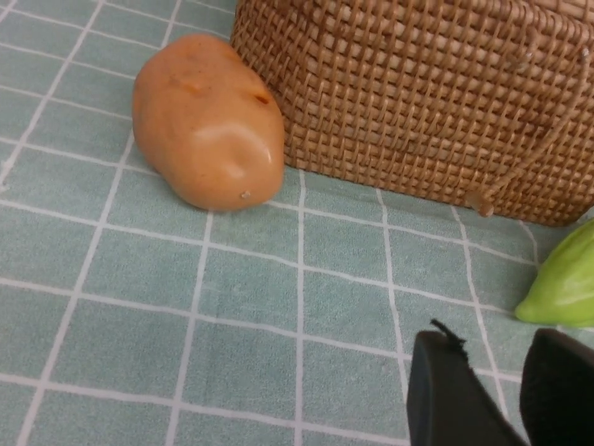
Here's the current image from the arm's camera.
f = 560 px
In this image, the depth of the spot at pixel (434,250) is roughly 33.2 centimeters.
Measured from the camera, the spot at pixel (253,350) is 24.2 centimeters away.
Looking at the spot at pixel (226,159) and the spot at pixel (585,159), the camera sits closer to the spot at pixel (226,159).
